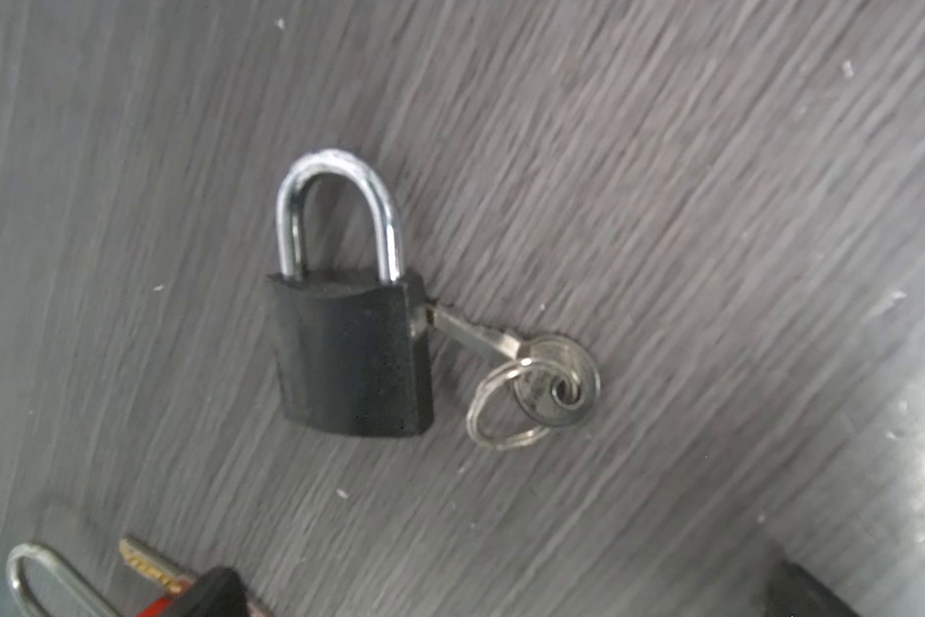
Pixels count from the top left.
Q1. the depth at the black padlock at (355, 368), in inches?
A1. 3.9 in

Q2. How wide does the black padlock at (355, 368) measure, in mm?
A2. 29 mm

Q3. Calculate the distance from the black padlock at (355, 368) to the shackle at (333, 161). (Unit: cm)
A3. 3.5 cm

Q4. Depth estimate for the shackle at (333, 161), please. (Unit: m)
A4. 0.097 m

